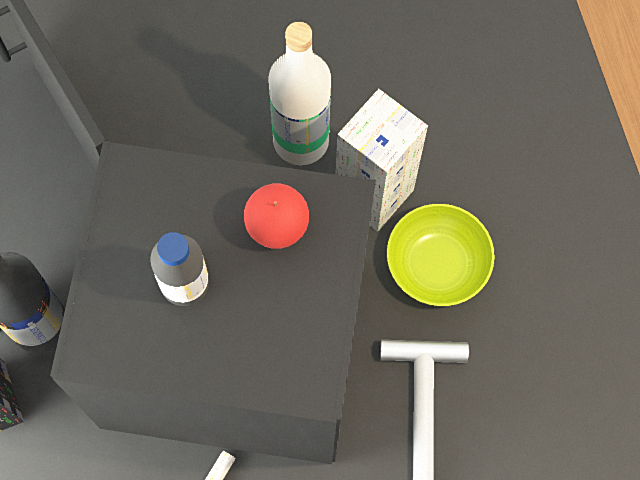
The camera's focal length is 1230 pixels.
- Am I right that the hammer at (424, 391) is closer to the camera than the bottle at (180, 269), or not? (Y/N)
- N
- Check which of pixel (324, 295) and the bowl at (440, 254) is farther from the camera. Tell me briefly.
- The bowl at (440, 254) is more distant.
- How much distance separates the camera from the box at (382, 152)? In meters, please. Tell me briefly.
- That's 1.43 m.
- Estimate the distance between the camera and pixel (524, 354). In meters, please. Tell me briefly.
- Maybe 1.57 m.
- I need the actual distance from the bottle at (180, 269) to the bowl at (440, 254), not the on-screen one. In meters, please. Tell me briefly.
- 0.51 m
